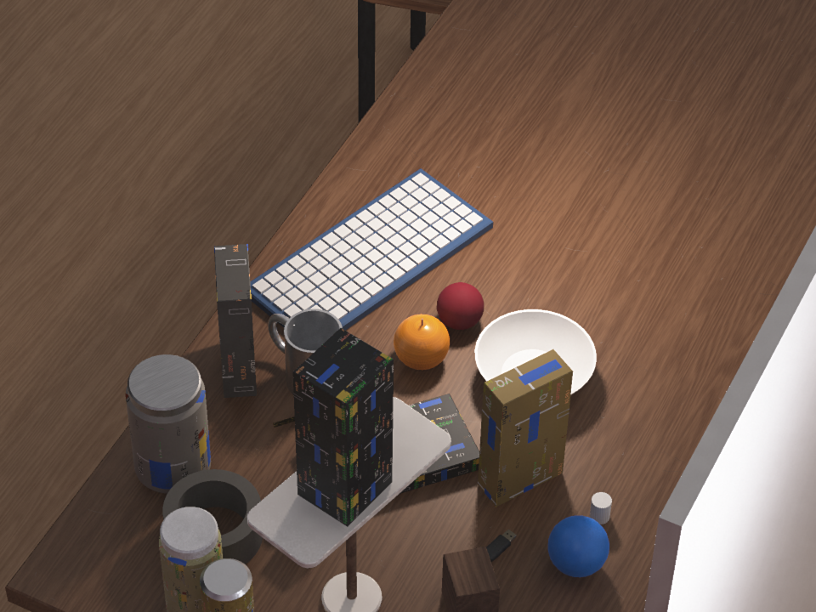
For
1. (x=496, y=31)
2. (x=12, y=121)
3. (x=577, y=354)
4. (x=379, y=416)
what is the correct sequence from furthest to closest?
1. (x=12, y=121)
2. (x=496, y=31)
3. (x=577, y=354)
4. (x=379, y=416)

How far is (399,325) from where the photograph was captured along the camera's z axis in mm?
2654

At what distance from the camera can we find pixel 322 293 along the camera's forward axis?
272.4cm

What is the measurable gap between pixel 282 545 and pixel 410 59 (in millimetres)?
991

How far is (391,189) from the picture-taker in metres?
2.847

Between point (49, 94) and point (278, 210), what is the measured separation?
0.512 meters

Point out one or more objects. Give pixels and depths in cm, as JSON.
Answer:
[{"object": "jar", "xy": [187, 556], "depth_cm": 231.2}, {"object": "box", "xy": [524, 427], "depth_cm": 245.3}]

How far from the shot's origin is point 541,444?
8.199ft

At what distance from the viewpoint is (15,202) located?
3.911 m

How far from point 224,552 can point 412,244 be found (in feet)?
1.721

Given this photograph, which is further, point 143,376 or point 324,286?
point 324,286

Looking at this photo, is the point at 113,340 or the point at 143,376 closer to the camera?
the point at 143,376

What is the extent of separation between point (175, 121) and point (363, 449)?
196.2 centimetres

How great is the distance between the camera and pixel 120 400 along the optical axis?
3.617m

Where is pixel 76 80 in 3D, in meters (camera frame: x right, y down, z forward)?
(-0.602, -0.410, 4.122)

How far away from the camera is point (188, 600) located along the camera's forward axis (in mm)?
2366

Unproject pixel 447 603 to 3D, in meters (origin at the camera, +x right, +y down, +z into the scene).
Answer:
(0.042, 0.320, 2.431)

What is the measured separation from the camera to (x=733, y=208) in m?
2.853
